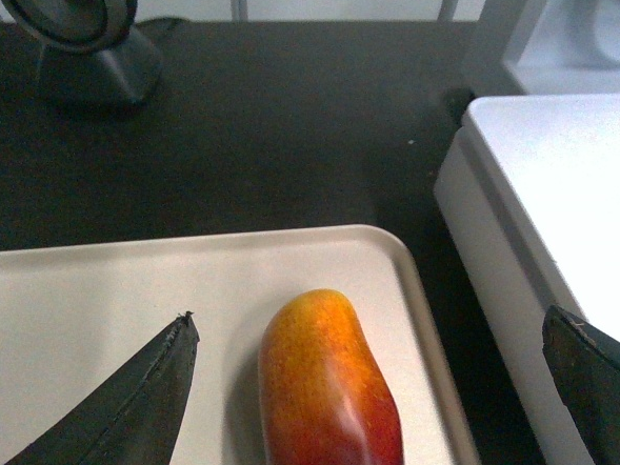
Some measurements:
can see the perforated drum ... False
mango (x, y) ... (328, 391)
